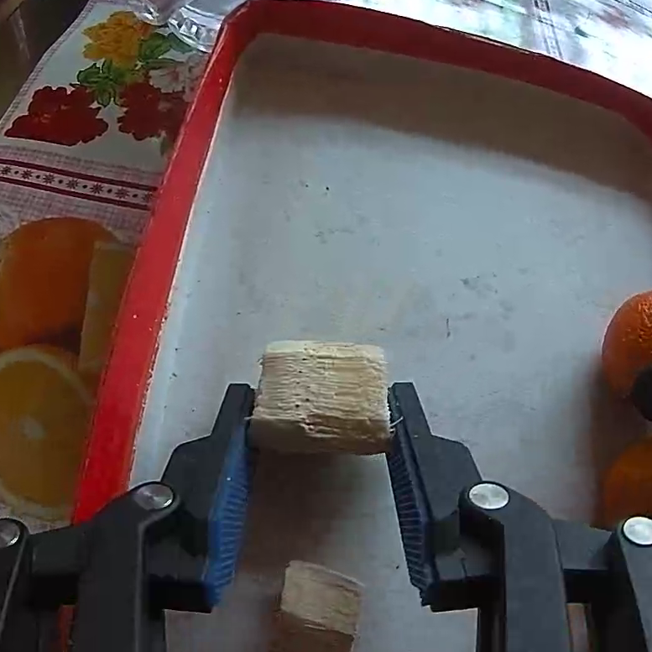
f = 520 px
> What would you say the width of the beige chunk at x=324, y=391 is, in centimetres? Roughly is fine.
around 3 cm
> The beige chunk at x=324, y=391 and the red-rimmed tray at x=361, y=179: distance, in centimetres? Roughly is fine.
around 9 cm
